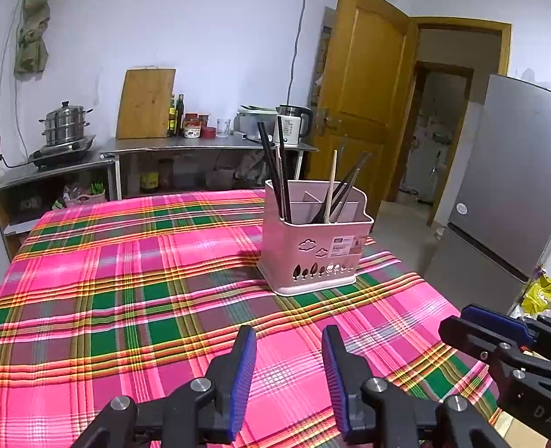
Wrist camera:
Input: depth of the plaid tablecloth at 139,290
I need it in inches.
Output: ~13.4 inches
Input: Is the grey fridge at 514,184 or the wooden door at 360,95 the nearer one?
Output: the grey fridge
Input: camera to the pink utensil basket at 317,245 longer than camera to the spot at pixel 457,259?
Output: no
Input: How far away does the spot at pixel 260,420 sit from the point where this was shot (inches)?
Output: ~8.0 inches
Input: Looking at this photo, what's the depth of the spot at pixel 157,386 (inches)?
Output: ~8.6 inches
